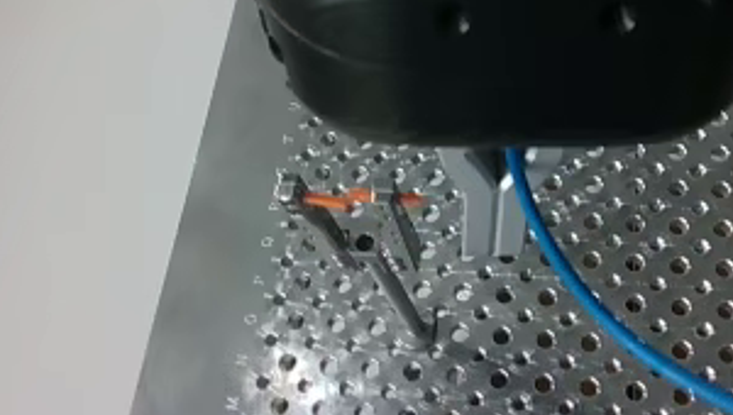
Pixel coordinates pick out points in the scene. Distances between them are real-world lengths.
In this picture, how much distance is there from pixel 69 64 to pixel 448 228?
10.21 inches

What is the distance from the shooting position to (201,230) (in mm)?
402

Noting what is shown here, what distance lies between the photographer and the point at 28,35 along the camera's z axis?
1.590 ft

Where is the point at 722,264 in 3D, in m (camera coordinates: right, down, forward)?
(0.168, 0.027, 0.339)

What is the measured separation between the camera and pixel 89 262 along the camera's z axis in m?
0.413

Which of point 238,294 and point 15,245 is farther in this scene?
point 15,245

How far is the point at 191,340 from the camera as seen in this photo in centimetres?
37.8

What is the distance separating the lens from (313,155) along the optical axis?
0.407 metres

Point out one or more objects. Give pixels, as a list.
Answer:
- orange clip [335,201]

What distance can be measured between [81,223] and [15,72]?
4.71 inches

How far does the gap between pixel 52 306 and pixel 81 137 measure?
0.100 meters

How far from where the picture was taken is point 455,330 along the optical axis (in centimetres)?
35.6

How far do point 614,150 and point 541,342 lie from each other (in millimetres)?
106

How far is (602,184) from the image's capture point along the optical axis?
14.39 inches

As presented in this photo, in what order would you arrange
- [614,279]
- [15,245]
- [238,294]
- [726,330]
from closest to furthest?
[726,330] < [614,279] < [238,294] < [15,245]

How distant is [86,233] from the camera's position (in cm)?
42.1

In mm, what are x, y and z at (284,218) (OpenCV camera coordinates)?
(-43, 6, 396)

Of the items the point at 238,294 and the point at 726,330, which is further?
the point at 238,294
